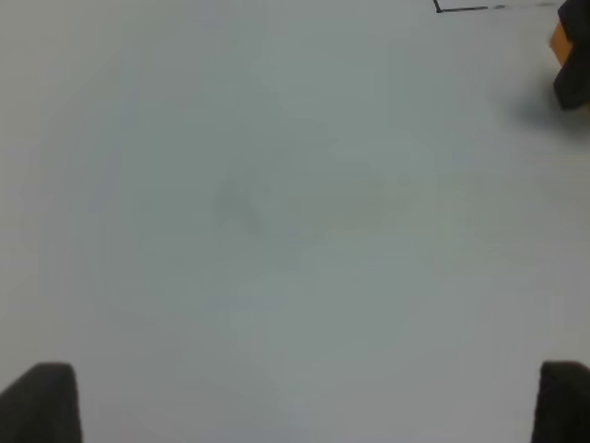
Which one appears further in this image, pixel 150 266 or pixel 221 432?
pixel 150 266

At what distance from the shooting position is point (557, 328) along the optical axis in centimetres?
40.4

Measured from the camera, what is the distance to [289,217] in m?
0.43

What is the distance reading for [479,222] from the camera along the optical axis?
43.9cm

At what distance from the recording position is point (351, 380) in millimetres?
382

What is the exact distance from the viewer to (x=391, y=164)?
460mm

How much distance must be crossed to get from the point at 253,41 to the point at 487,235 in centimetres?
19.9

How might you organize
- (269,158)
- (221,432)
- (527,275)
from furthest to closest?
1. (269,158)
2. (527,275)
3. (221,432)

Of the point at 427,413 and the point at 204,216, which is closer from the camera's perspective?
the point at 427,413

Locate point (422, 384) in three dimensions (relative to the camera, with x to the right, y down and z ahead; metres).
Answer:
(0.061, 0.078, 0.383)

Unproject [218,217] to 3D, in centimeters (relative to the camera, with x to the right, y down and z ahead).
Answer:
(-4.2, -0.2, 43.2)

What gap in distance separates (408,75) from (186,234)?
18.3 cm

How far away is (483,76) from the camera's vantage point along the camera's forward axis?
505 mm

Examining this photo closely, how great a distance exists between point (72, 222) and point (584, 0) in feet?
1.01

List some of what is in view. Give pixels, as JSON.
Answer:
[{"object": "orange block", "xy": [559, 44]}]

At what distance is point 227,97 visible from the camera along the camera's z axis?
0.48 m

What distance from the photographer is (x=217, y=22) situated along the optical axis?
0.52 meters

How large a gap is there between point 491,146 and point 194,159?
177 millimetres
